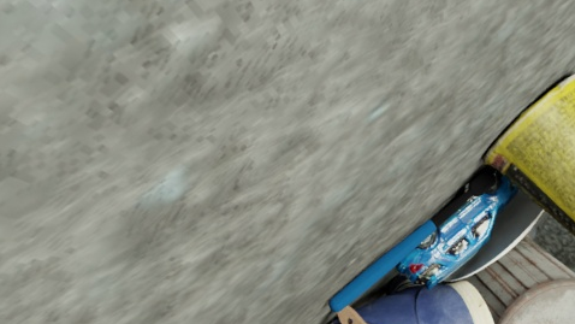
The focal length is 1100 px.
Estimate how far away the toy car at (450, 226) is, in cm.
88.4
